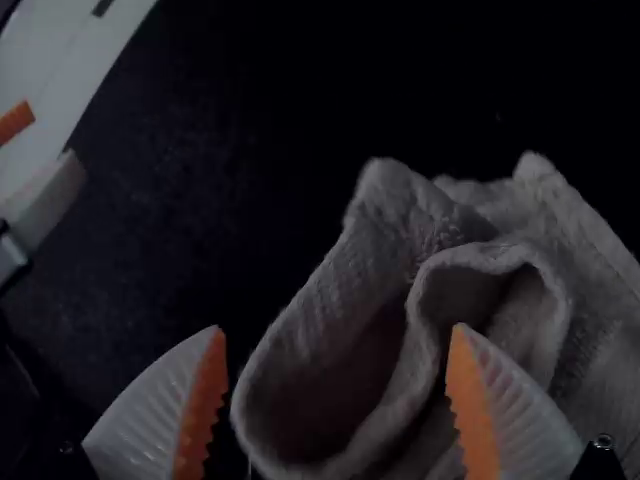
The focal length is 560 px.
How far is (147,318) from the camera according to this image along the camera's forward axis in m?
0.27

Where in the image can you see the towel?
(400, 271)

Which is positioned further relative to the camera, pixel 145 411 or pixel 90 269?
pixel 90 269

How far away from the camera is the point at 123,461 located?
88 millimetres

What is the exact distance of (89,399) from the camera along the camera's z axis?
0.938 ft

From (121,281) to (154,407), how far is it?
207 mm

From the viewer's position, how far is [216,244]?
25.8 centimetres

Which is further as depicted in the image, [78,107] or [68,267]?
[78,107]

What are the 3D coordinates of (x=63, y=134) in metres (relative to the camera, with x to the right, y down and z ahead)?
(-0.224, -0.098, 0.409)

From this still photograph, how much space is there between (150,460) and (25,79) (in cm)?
62.0

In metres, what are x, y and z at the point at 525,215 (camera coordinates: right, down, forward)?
(0.065, -0.012, 0.173)

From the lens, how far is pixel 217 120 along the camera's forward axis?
0.930ft

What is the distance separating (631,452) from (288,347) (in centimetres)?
11.3

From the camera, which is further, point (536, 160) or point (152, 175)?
point (152, 175)

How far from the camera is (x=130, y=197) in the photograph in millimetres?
310

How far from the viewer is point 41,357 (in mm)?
330

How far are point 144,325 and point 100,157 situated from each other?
0.14 m

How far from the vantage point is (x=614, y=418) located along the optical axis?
14.2 centimetres
